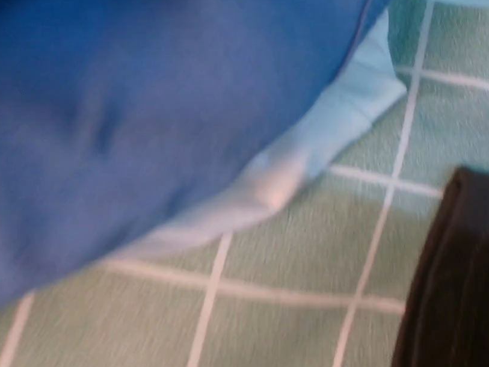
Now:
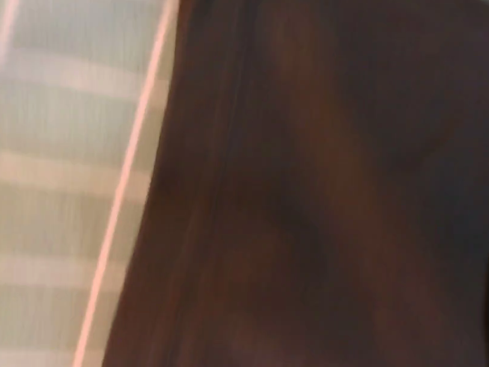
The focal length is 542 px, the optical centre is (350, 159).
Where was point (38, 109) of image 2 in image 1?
out of view
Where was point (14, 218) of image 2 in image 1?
out of view
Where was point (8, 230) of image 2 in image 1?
out of view
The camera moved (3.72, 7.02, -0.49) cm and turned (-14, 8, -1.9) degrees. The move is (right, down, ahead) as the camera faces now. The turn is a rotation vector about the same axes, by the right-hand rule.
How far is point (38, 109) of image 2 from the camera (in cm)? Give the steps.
Same point in image 1: out of view, so can't triangulate
Depth by eye ≈ 17.7 cm
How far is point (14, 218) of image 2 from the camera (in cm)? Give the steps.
Same point in image 1: out of view, so can't triangulate
Depth by eye ≈ 18.0 cm
